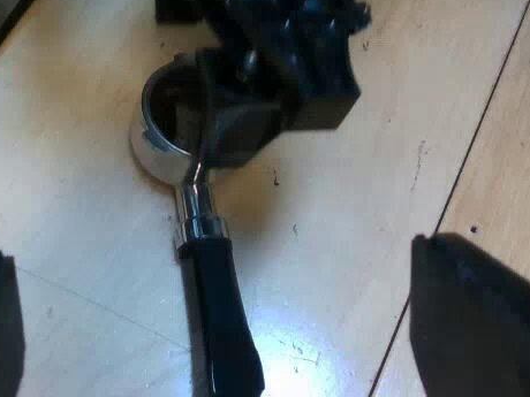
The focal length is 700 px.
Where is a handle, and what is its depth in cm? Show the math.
Position in the image: (209, 275)
Edge pixels: (200, 324), (244, 313)
Apparent span = √((244 - 200)² + (324 - 313)²) = 45 px
True span ≈ 2.1 cm
Distance from the camera = focal length × true span / apparent span = 700 × 2.1 / 45 = 32.7 cm
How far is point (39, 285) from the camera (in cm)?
34.0
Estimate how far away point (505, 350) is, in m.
0.089
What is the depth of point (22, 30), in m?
0.406
